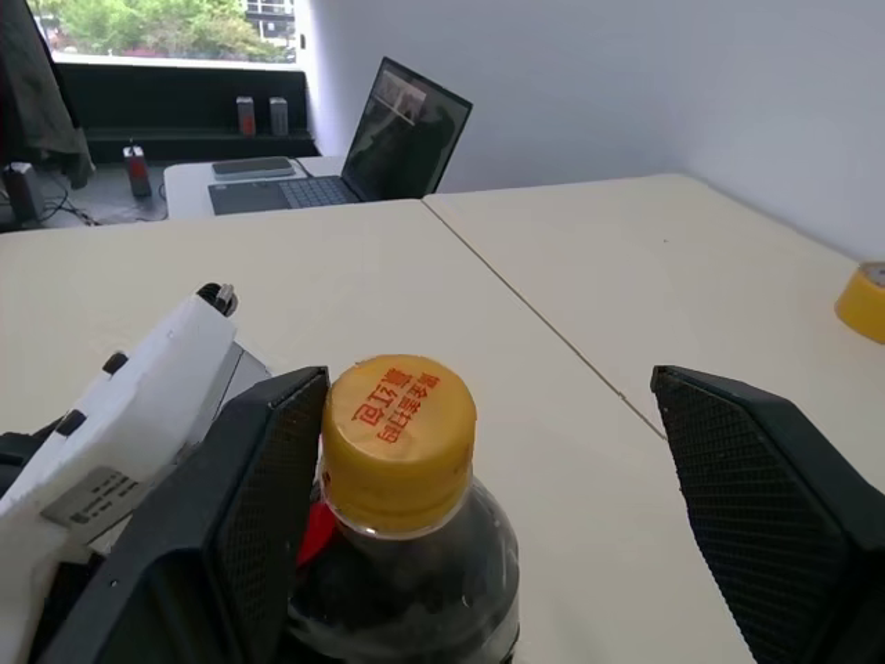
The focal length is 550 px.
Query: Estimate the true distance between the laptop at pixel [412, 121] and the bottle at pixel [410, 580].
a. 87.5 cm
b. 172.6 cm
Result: a.
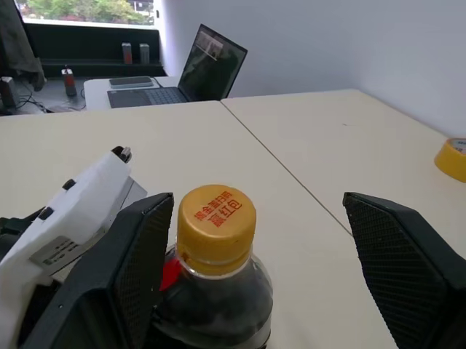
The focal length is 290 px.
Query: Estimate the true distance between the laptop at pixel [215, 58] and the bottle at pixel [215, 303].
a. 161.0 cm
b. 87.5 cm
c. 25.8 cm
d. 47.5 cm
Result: b.
